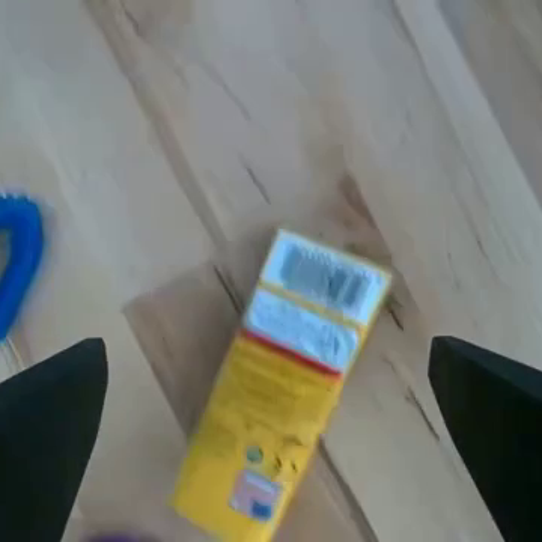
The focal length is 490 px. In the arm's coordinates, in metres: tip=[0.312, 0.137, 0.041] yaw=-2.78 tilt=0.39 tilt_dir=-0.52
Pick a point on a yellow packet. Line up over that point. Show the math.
Yellow packet: pixel (291, 383)
Going straight down, the gripper lands at: (300, 327)
Error right in the picture ≈ -0.002 m
Error up in the picture ≈ -0.017 m
Picture right, in the arm's axes = (cos(yaw), sin(yaw)) = (cos(-2.78), sin(-2.78)) = (-0.935, -0.354)
Picture up, in the arm's axes = (-sin(yaw), cos(yaw)) = (0.354, -0.935)
Move = error right × picture right + error up × picture up = -0.002 × (-0.935, -0.354) + (-0.017) × (0.354, -0.935) = (-0.004, 0.017) m
Target = tip + move = (0.312, 0.137) + (-0.004, 0.017) = (0.308, 0.154) m
Distance to move = √((-0.004)² + 0.017²) = 0.017 m
Lined up before moving (within 0.02 m)? 0.017 < 0.02, so yes
